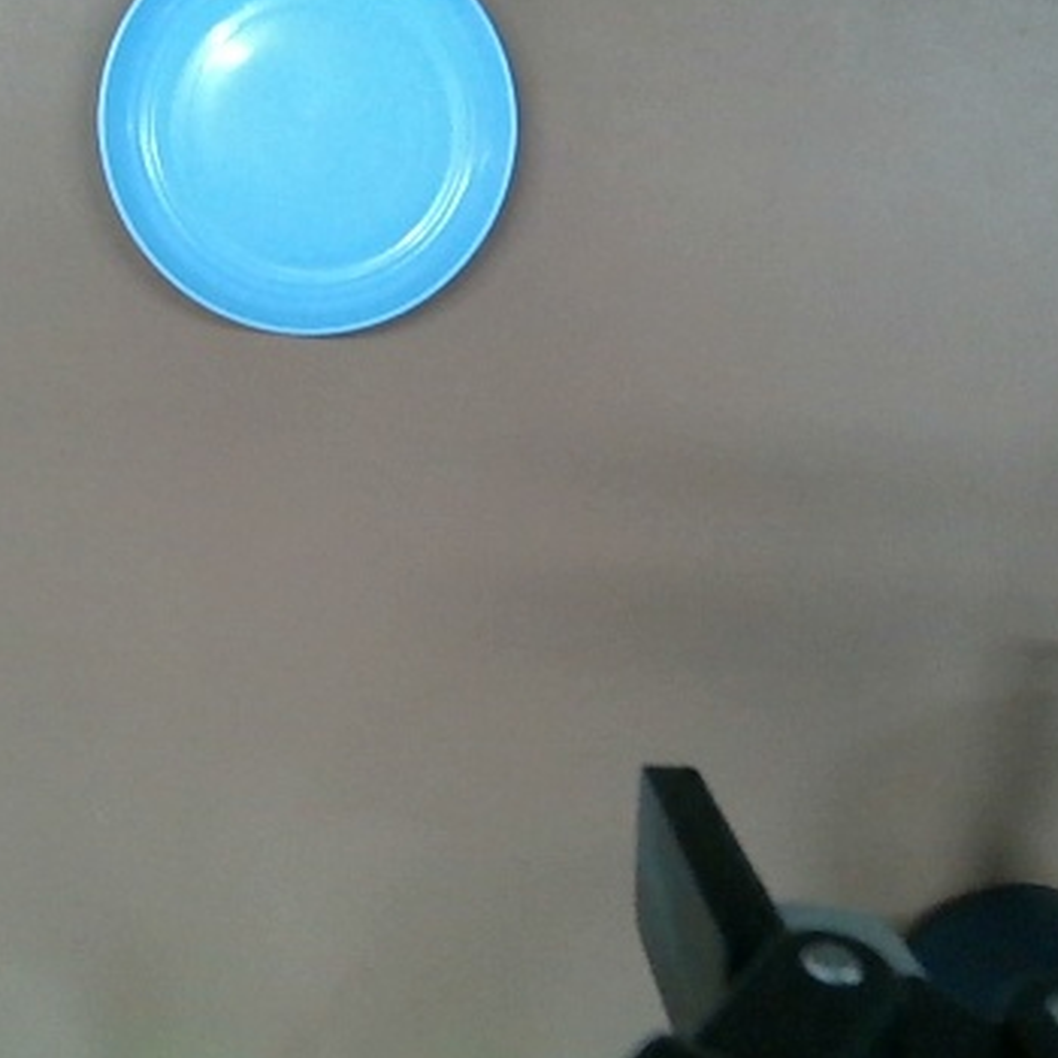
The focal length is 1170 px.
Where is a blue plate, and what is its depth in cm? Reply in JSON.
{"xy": [309, 122], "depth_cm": 57.3}
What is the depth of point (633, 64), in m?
0.58
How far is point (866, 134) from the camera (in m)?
0.58
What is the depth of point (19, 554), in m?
0.62
